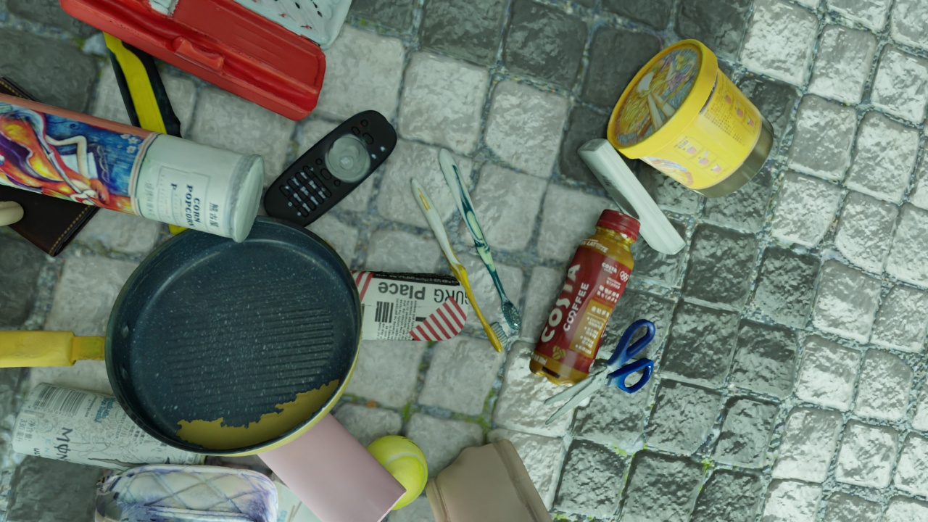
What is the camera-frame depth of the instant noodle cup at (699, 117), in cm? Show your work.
Opposite edges: (635, 73), (746, 183)
True size across the line of sight ≈ 14.8 cm
Apparent size = √((746 - 635)² + (183 - 73)²) = 156 px
Focal length ≈ 670 px
Depth = focal length · true size / apparent size = 670 · 14.8 / 156 = 63.6 cm
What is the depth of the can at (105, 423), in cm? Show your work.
Opposite edges: (14, 424), (205, 457)
True size across the line of sight ≈ 16.3 cm
Apparent size = √((205 - 14)² + (457 - 424)²) = 194 px
Depth = focal length · true size / apparent size = 670 · 16.3 / 194 = 56.3 cm
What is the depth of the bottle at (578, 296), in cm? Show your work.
Opposite edges: (625, 214), (553, 383)
True size across the line of sight ≈ 17.9 cm
Apparent size = √((625 - 553)² + (383 - 214)²) = 184 px
Depth = focal length · true size / apparent size = 670 · 17.9 / 184 = 65.2 cm
